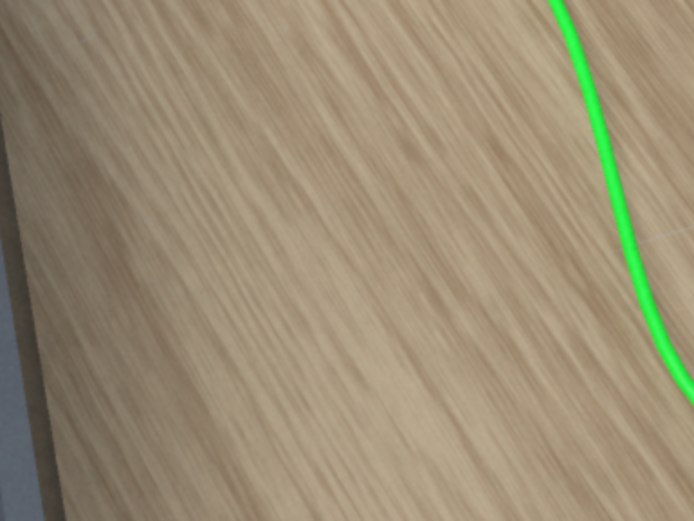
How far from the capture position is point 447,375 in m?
0.608

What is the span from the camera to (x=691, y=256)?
2.085 feet

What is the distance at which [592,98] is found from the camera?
25.99 inches

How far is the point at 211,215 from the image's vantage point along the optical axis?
2.079 ft

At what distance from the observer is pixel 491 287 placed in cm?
62.5
